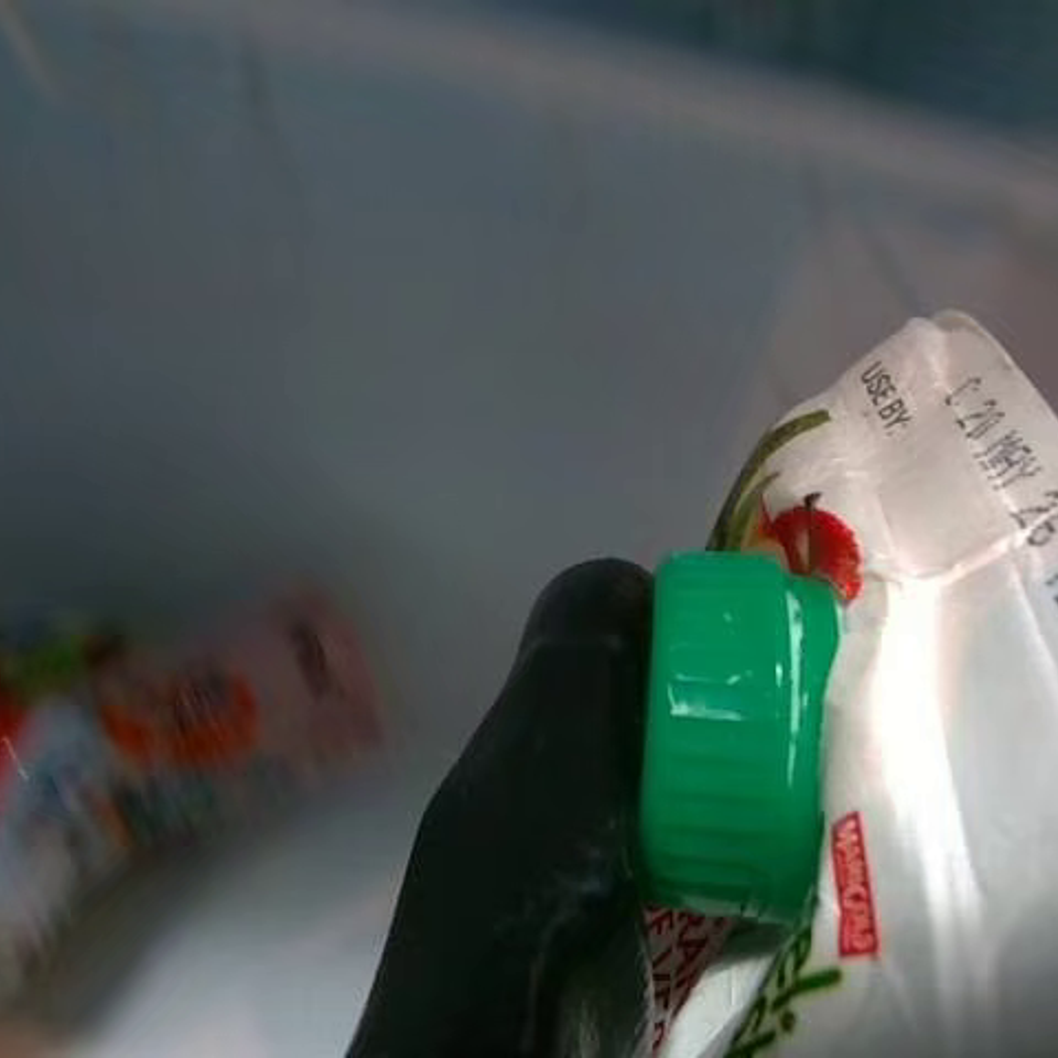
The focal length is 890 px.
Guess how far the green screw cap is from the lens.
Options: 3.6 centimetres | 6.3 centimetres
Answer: 6.3 centimetres
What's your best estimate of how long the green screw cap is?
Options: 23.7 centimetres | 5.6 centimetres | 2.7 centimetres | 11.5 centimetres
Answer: 2.7 centimetres
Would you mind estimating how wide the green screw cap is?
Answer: 1.3 centimetres
